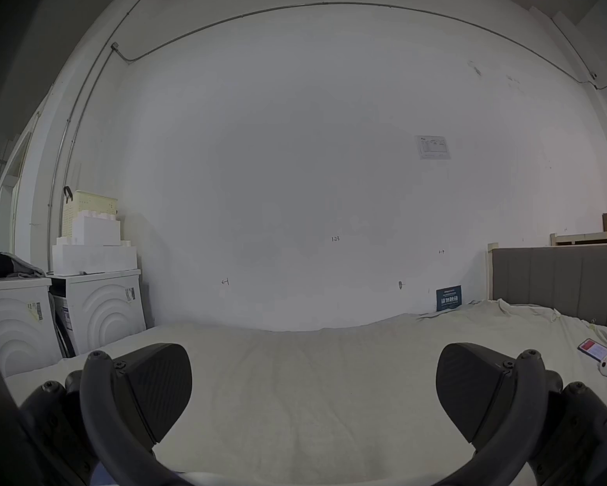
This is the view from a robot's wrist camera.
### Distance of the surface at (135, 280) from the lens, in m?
1.119 m.

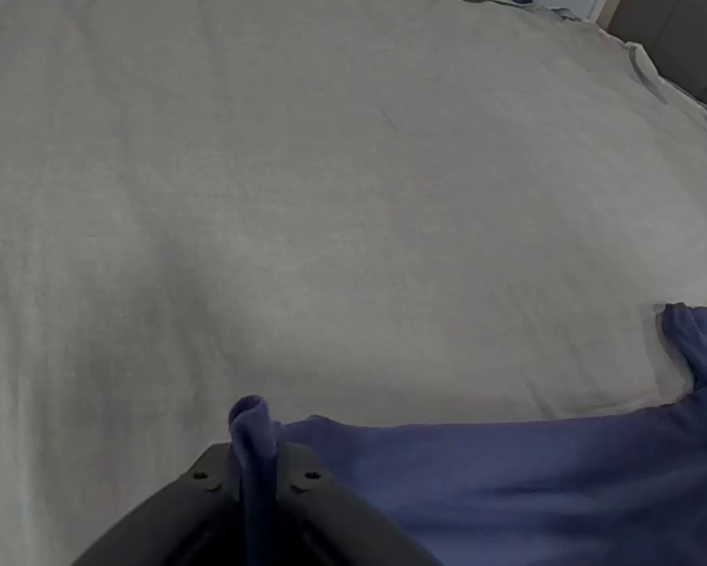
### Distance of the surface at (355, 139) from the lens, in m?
0.388 m.

